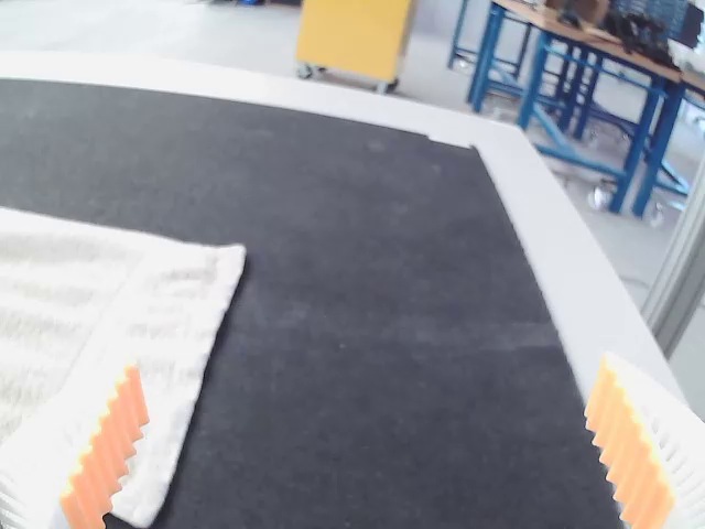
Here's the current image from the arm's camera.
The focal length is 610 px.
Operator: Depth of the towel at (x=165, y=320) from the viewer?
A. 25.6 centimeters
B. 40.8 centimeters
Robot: B.
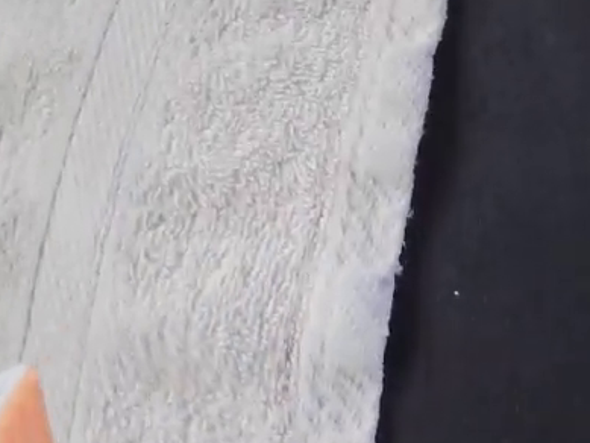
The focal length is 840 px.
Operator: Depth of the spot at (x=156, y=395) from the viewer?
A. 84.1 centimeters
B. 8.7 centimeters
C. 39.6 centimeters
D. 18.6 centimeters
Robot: D.
